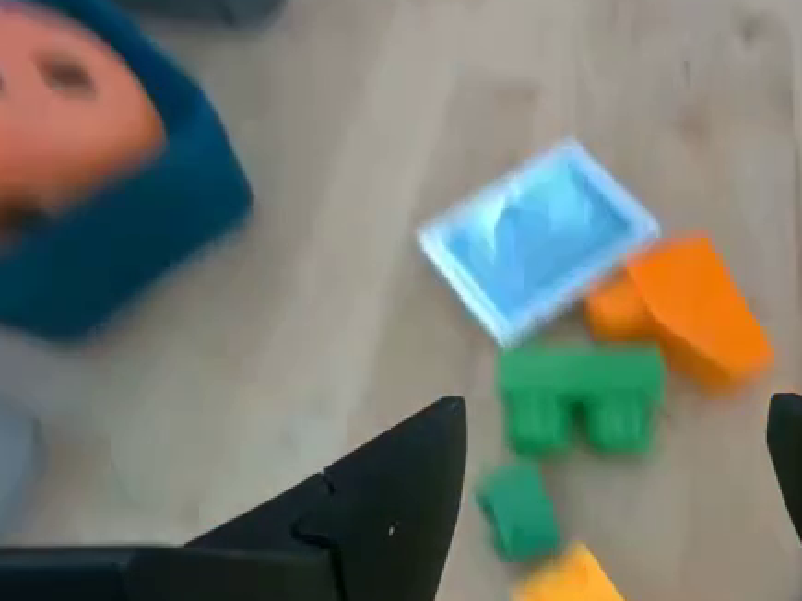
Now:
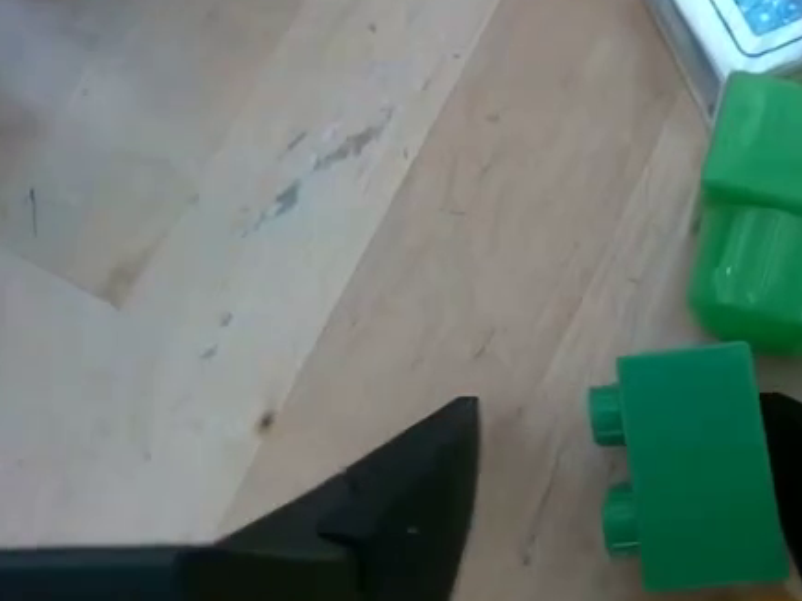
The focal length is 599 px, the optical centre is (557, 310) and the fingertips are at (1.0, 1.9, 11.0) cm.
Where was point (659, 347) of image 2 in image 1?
[500, 464]
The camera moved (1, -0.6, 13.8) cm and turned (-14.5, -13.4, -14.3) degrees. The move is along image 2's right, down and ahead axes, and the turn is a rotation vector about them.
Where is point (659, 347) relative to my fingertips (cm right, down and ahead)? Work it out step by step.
In image 1: (500, 464)
Lens distortion: small, but there's too little parallax to triangulate reliably
Depth ≈ 11.4 cm
Right of the camera = (x − centre x) × depth ÷ focal length = (659 − 557) × 11.4 ÷ 599 = 1.9 cm
Down from the camera = (y − centre y) × depth ÷ focal length = (347 − 310) × 11.4 ÷ 599 = 0.7 cm
Offset = (right, down, depth) − fingertips = (1.9, 0.7, 11.4) − (1.0, 1.9, 11.0) = (0.9, -1.2, 0.4) cm
Would closing now pinch that exact spot? maybe
